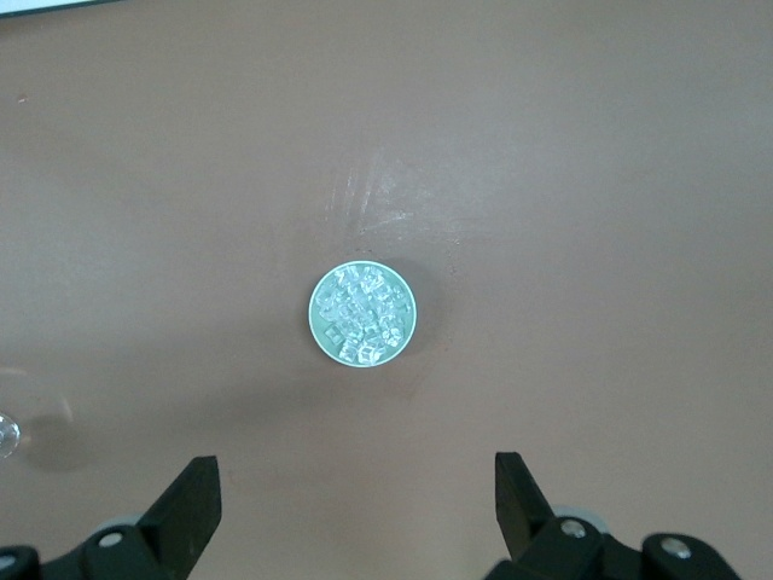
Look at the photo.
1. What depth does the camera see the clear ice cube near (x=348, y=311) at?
Maybe 597 mm.
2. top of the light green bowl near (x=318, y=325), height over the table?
Its top is 54 mm up.
